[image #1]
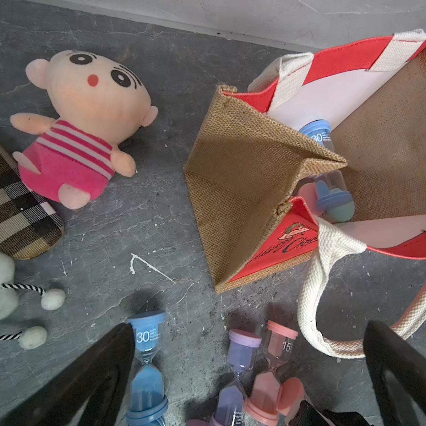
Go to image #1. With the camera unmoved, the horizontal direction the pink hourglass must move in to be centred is left.
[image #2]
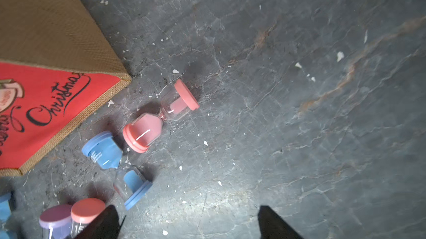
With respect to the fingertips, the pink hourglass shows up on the left side of the frame.
